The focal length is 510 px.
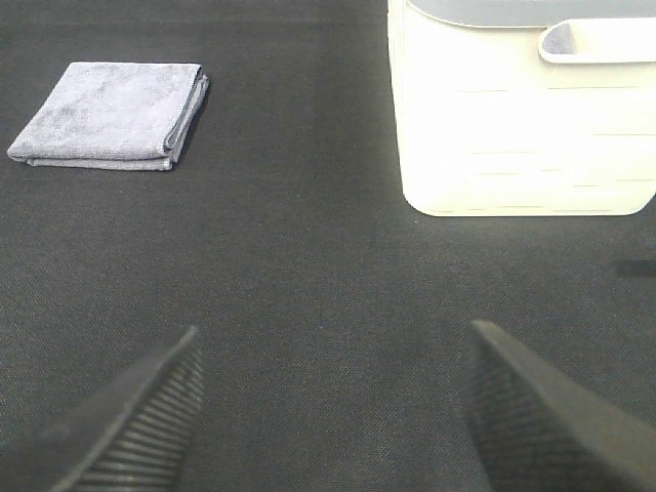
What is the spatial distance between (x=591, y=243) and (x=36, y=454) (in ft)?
1.513

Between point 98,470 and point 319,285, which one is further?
point 319,285

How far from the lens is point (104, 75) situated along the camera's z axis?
0.589 metres

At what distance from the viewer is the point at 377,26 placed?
2.228ft

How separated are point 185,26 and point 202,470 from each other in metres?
0.567

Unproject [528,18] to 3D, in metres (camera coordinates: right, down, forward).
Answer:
(0.123, -0.129, 0.319)

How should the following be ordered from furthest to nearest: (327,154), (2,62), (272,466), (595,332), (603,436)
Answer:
(2,62), (327,154), (595,332), (272,466), (603,436)

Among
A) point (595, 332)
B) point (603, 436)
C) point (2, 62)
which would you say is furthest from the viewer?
point (2, 62)

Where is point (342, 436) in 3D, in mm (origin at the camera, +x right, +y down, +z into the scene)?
(10, 140, 347)

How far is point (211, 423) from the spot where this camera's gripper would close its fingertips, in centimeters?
26.9

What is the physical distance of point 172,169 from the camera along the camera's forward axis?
20.38 inches

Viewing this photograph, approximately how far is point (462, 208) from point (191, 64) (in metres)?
0.388

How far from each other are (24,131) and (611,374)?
1.885 ft

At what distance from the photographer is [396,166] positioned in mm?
512

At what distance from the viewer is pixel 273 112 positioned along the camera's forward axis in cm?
57.2

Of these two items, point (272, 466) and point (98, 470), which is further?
point (272, 466)

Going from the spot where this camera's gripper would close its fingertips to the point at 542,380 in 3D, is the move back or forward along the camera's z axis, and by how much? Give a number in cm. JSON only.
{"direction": "back", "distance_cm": 2.8}

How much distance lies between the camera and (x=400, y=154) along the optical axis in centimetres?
48.5

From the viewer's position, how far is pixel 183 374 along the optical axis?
4.56 inches

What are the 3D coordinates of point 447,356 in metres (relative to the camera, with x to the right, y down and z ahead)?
(0.088, 0.095, 0.382)

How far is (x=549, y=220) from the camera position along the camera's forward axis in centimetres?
46.2

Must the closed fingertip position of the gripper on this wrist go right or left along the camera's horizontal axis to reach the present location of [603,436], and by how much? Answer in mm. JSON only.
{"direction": "right", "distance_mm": 39}

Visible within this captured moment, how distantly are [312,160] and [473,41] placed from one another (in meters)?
0.229

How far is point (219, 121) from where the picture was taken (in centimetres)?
56.5

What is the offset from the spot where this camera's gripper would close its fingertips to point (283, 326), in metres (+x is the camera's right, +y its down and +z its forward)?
(-0.035, 0.046, 0.281)

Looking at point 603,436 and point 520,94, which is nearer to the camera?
point 603,436

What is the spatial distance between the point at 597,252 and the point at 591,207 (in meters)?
0.041
